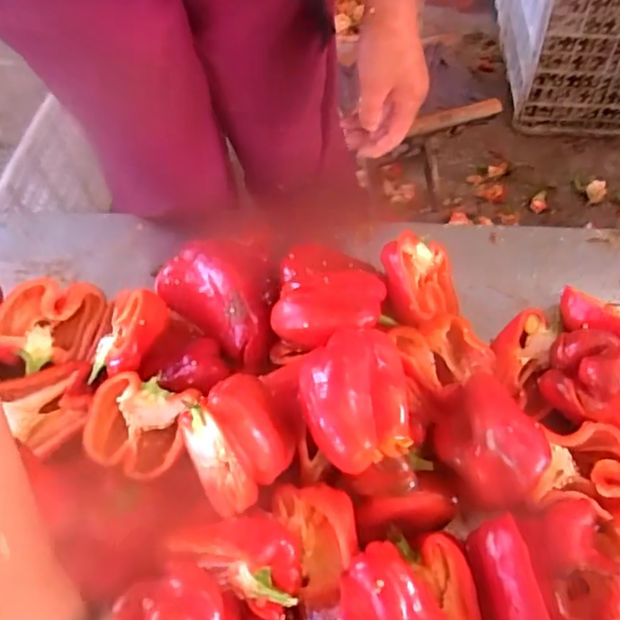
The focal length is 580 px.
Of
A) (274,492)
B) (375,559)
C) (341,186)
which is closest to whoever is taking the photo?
(375,559)

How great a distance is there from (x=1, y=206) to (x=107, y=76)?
48.5 centimetres

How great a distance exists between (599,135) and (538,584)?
1.315 m

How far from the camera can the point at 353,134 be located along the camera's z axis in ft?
1.812

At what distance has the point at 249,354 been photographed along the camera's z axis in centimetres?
59.5

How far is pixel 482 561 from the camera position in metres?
0.449

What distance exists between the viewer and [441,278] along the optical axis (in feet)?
2.102

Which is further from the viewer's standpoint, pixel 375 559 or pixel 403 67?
pixel 403 67

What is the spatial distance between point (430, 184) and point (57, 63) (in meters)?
0.807

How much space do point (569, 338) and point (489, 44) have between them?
4.352 feet

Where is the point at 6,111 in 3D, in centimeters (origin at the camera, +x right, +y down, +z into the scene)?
(-65.2, -43.8, 133.7)

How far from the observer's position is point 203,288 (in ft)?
2.012

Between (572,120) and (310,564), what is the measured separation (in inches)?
50.79

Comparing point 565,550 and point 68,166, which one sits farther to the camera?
point 68,166

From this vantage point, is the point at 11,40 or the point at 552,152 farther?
the point at 552,152

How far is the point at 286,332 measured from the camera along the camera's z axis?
1.872 feet

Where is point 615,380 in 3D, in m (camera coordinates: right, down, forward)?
(0.271, 0.062, 0.495)

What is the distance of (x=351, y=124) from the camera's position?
1.810 ft

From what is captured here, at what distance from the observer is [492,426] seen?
47.7cm

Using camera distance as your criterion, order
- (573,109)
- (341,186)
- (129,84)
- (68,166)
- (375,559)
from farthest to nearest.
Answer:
(573,109), (68,166), (341,186), (129,84), (375,559)

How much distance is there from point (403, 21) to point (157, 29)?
23.7 cm

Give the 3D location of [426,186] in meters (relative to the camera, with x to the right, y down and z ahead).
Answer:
(0.249, -0.263, 1.206)

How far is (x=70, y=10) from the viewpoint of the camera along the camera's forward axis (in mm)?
514
